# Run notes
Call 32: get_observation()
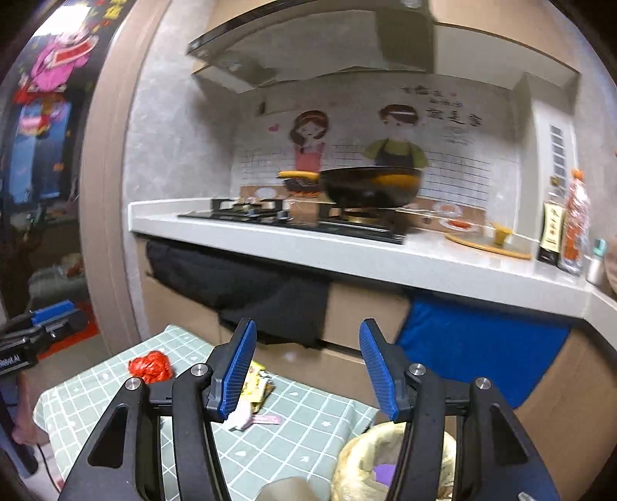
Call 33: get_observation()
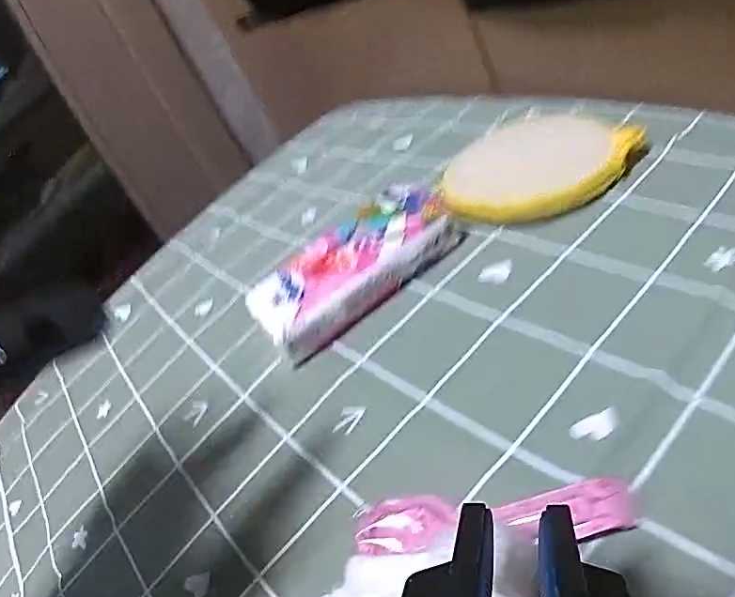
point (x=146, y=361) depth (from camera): 14.8 inches.
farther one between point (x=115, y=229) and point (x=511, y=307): Point (x=115, y=229).
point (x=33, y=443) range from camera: 15.0 inches.
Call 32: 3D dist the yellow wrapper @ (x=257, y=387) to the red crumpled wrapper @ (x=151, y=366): 9.7 inches.
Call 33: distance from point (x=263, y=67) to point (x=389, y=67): 11.3 inches.
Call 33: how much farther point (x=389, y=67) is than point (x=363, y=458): 13.1 inches.
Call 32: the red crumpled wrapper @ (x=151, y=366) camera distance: 16.2 inches.
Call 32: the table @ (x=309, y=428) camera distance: 15.1 inches.
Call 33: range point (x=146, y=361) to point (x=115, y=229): 39.3 inches.
